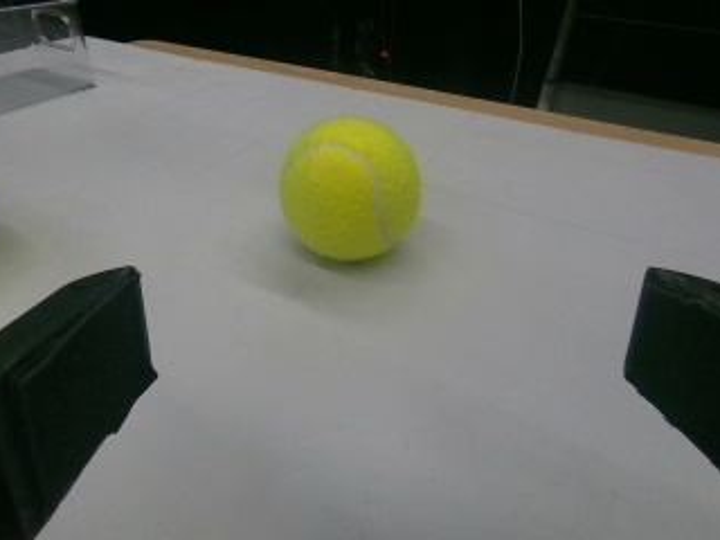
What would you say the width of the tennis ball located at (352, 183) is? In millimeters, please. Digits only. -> 62
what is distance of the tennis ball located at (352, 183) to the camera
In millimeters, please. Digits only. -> 201
